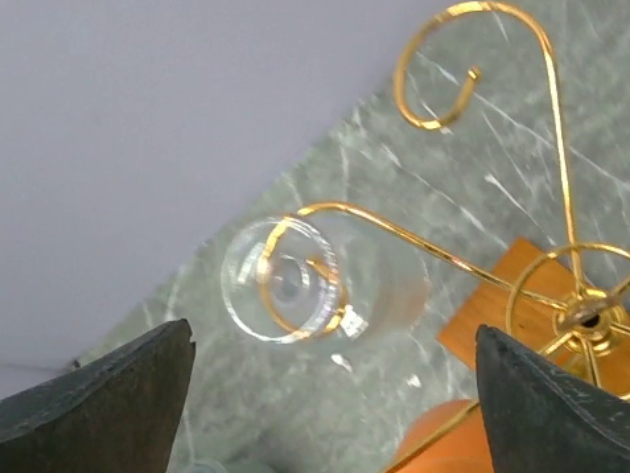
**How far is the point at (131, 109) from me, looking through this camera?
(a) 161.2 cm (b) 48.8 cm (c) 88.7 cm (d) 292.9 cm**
b

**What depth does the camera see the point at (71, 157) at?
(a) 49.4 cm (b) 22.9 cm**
a

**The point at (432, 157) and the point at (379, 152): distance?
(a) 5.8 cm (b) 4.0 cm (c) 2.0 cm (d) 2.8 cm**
a

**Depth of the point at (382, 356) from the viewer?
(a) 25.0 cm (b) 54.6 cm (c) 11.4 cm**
b

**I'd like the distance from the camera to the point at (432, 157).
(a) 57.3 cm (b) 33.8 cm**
a

